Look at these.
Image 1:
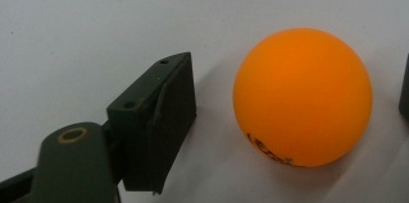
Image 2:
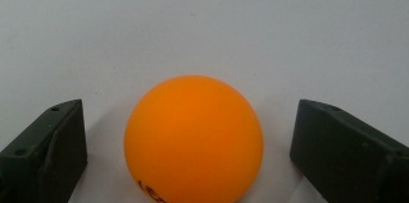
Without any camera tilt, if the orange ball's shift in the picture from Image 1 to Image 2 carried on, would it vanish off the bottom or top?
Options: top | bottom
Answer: bottom
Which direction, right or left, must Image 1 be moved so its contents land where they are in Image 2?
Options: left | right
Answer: left
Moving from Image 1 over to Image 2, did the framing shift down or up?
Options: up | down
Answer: up
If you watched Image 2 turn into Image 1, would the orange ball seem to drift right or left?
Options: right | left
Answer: right
